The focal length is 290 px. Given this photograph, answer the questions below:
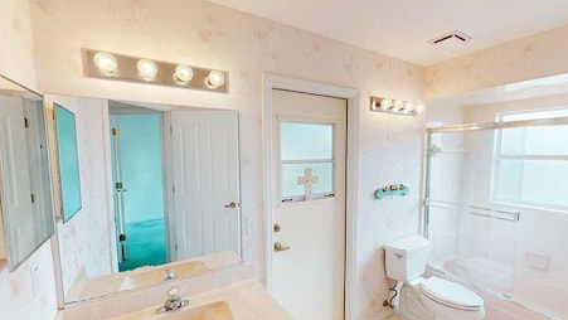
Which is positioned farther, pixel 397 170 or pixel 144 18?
pixel 397 170

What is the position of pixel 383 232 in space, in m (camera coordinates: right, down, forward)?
(0.87, 0.63, 2.34)

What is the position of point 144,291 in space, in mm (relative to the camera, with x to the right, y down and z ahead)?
(-656, 638, 1418)

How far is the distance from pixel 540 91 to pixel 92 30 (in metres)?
2.89

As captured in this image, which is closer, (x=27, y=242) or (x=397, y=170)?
(x=27, y=242)

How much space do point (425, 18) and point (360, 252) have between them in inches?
66.5

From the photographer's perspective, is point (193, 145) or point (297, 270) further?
point (297, 270)

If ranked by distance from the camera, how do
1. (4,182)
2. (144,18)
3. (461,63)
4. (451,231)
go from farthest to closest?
(451,231), (461,63), (144,18), (4,182)

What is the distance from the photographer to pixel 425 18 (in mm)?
1640

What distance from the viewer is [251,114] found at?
5.56ft

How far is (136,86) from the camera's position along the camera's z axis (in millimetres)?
1434

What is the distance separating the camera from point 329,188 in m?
2.20

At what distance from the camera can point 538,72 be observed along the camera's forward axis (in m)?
1.74

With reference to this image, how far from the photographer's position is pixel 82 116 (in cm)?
136

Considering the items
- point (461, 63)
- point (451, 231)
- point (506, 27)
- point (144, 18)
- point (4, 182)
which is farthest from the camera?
point (451, 231)

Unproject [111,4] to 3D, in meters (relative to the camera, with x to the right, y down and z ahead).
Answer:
(-0.74, -0.67, 1.38)

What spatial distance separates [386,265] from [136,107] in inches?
84.7

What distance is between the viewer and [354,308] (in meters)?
2.21

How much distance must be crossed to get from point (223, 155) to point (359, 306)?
1.68 metres

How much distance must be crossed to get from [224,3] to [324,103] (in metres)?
0.90

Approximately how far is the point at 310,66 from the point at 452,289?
1.98 meters

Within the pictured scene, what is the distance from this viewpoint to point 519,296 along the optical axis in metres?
2.20

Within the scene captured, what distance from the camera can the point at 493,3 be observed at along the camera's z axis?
4.75ft
